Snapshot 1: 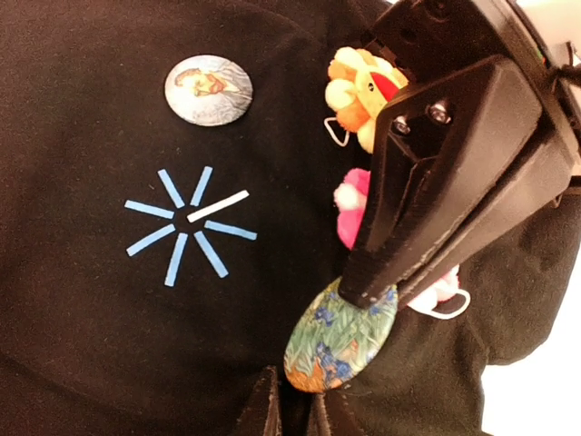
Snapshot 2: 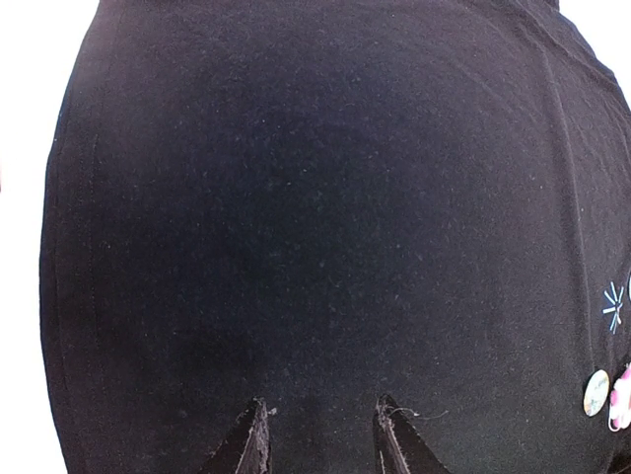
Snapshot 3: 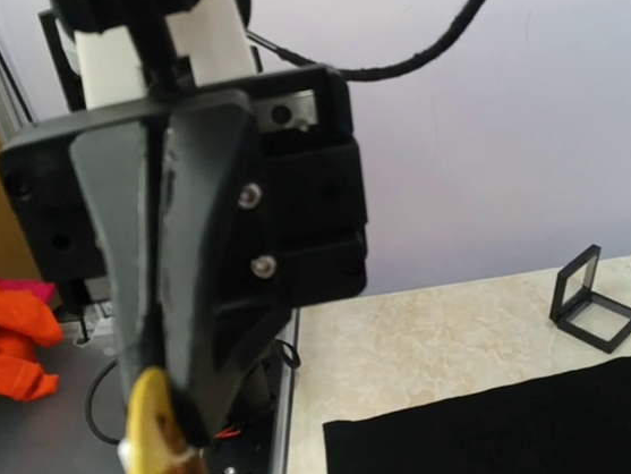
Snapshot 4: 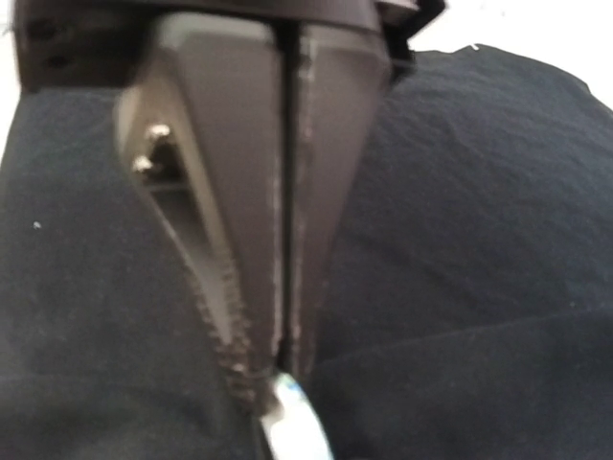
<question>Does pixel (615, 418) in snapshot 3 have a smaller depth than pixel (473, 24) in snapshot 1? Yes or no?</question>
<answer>no</answer>
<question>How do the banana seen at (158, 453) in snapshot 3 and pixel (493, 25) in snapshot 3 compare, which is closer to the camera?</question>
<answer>the banana seen at (158, 453) in snapshot 3</answer>
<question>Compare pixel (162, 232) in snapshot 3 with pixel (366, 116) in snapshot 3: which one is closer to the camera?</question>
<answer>pixel (162, 232) in snapshot 3</answer>
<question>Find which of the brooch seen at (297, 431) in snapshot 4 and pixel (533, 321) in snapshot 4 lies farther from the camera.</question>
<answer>pixel (533, 321) in snapshot 4</answer>
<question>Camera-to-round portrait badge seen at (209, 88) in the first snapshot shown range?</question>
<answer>5.8 in</answer>
